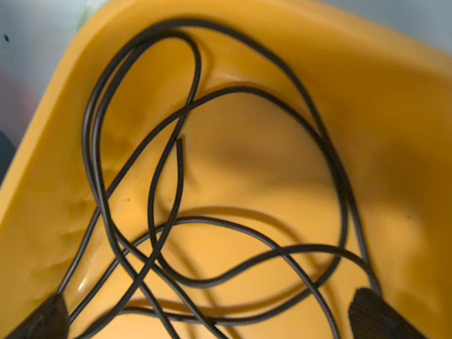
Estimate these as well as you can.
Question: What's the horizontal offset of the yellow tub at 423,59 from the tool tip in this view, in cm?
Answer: Right 6.3 centimeters

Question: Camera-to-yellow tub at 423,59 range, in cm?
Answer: Around 8.8 centimeters

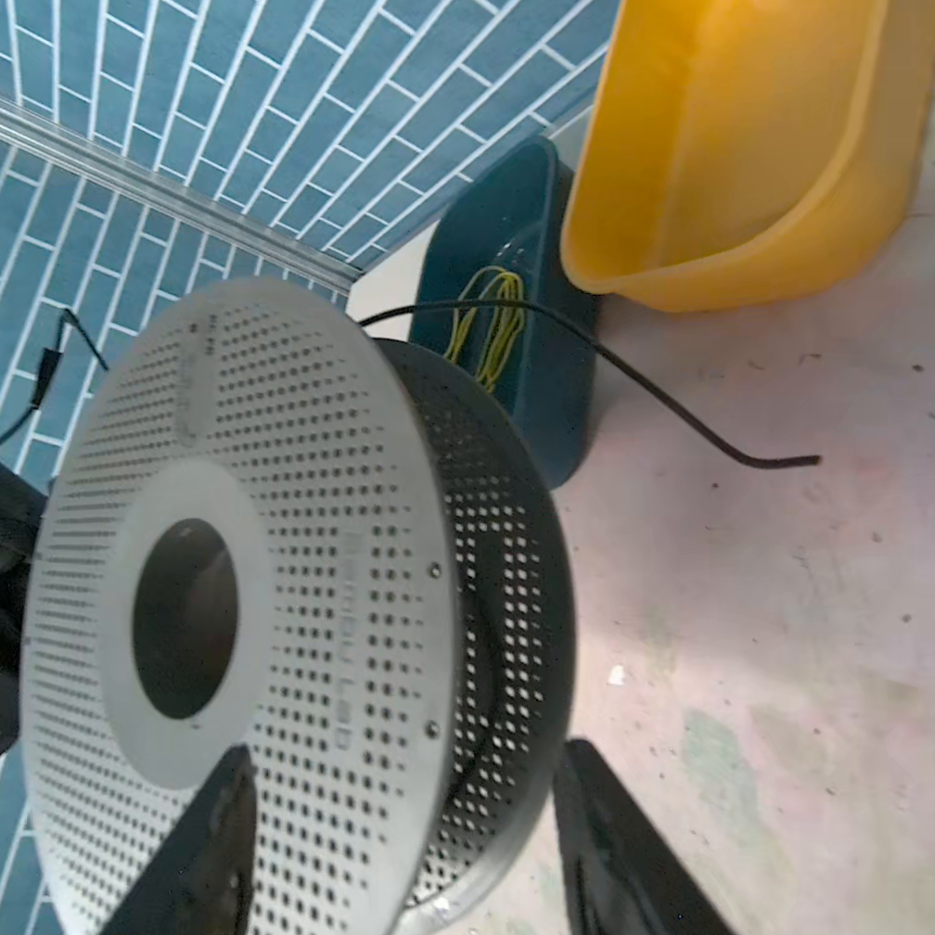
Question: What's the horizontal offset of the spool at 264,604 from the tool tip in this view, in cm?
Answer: Left 3.4 centimeters

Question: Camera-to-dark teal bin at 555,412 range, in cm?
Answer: Around 38.0 centimeters

